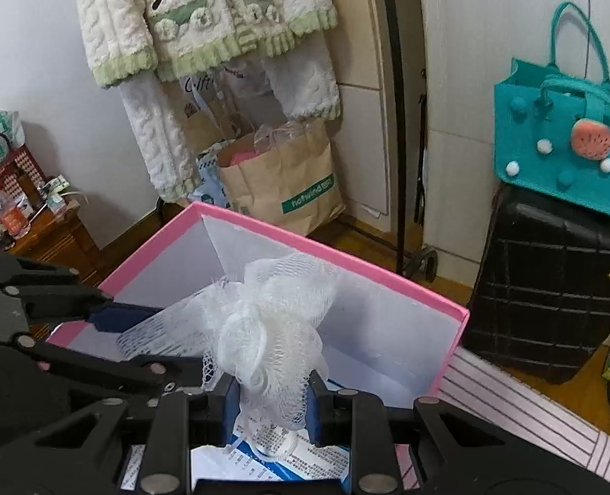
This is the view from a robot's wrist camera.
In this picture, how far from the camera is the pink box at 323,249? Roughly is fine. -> 21 centimeters
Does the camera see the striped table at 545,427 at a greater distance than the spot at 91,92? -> No
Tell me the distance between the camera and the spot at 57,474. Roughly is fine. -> 4 centimeters
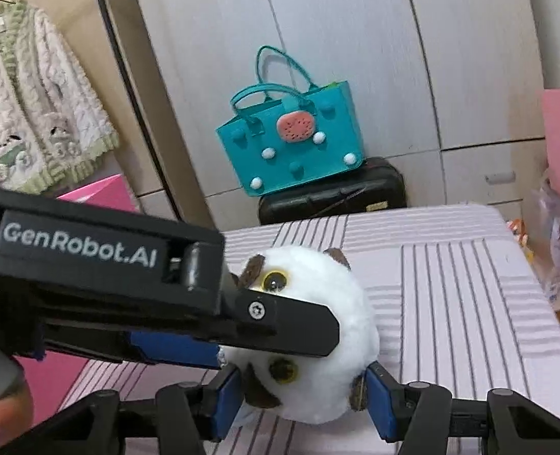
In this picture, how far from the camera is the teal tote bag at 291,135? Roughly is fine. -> 83 centimeters
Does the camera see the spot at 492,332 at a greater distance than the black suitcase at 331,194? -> No
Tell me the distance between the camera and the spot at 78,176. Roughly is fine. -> 105 centimeters
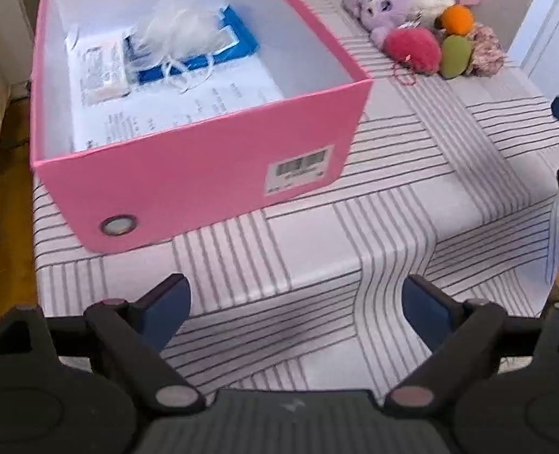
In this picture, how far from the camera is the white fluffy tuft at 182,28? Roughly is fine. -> 33 centimeters
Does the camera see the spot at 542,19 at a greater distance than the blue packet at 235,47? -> Yes
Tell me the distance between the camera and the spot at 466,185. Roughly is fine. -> 34 centimeters
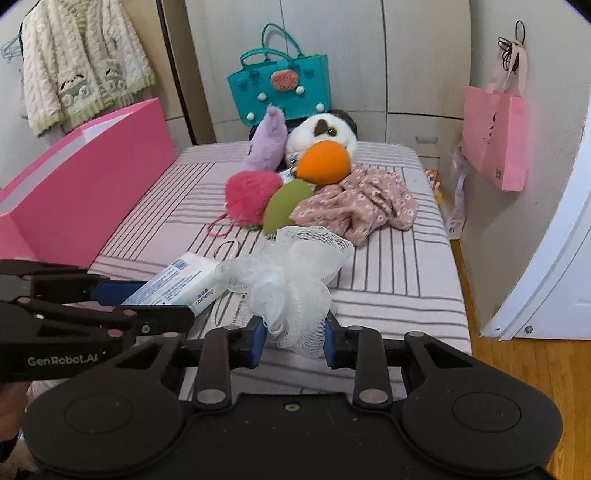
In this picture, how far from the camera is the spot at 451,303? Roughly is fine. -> 17 centimeters
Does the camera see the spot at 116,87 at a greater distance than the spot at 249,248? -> Yes
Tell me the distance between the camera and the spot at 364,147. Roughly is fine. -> 36 centimeters
